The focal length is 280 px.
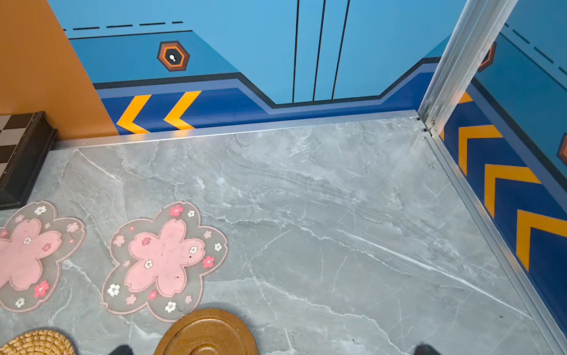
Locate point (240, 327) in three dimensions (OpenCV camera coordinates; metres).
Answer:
(-0.048, 0.151, 0.292)

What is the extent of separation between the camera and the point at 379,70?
0.504 m

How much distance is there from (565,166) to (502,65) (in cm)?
16.0

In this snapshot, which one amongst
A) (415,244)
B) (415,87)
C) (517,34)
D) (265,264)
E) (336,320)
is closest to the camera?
(336,320)

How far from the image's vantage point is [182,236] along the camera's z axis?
367mm

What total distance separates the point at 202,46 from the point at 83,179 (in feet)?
0.866

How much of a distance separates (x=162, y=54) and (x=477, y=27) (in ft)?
1.527

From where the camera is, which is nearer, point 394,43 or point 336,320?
point 336,320

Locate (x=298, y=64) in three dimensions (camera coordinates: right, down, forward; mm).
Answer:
(23, -170, 472)

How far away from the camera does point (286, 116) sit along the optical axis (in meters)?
0.541

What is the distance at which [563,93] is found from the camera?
35.2 centimetres

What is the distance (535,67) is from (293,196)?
1.131 ft

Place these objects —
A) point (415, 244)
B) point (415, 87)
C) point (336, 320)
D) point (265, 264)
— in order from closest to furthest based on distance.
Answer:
point (336, 320) < point (265, 264) < point (415, 244) < point (415, 87)

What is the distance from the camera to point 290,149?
473 millimetres

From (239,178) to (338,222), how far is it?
16.0 cm

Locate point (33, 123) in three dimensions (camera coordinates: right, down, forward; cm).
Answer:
(-40.2, -7.9, 44.1)

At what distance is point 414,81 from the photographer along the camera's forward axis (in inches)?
20.86

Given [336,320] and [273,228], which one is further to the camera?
[273,228]

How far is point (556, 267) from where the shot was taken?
36.3 centimetres

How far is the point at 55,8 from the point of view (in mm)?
365

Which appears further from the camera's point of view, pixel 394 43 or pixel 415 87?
pixel 415 87

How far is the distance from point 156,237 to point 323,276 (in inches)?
8.75

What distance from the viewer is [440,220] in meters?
0.395
